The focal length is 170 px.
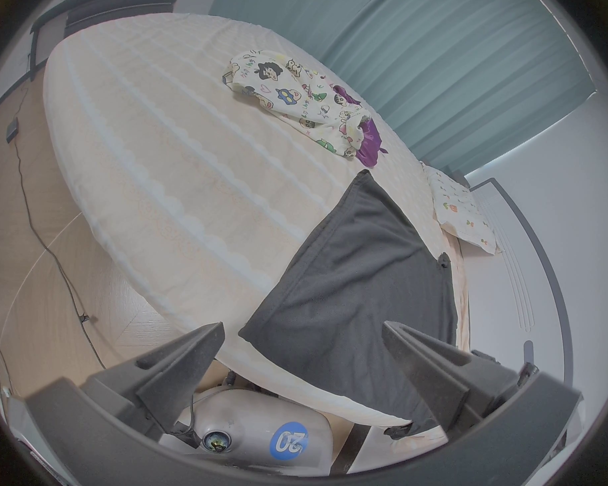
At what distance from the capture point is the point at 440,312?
1.268 feet

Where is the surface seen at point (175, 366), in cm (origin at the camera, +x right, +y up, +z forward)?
(-4.9, -4.8, 4.7)

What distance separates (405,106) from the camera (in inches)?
42.00

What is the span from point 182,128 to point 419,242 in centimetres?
56.3

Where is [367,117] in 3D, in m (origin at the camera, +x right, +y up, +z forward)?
(0.142, 0.280, 0.322)

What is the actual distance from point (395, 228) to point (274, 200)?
0.951 ft

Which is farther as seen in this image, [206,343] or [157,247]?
[157,247]

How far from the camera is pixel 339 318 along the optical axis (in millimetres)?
199

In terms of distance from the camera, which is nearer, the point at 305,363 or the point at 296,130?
the point at 305,363

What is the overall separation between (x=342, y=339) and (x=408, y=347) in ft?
0.48

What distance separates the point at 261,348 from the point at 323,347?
74mm

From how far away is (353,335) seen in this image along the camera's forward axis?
20.4cm

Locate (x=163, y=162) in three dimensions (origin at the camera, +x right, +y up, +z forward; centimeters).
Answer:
(-15.5, 8.9, 14.7)

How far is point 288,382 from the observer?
0.515ft

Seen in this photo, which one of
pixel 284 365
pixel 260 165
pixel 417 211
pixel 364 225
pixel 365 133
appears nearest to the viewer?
pixel 284 365

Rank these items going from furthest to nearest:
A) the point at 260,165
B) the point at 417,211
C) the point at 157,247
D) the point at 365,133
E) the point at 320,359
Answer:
the point at 417,211 → the point at 365,133 → the point at 260,165 → the point at 320,359 → the point at 157,247

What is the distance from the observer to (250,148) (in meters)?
0.22

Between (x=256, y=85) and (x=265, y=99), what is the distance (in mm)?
35

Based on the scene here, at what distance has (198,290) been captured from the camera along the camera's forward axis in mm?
137

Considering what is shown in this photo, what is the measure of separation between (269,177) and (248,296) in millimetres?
155

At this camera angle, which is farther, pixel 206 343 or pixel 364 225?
pixel 364 225

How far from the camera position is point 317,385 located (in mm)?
161

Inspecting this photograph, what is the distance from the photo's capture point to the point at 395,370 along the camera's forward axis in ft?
0.74
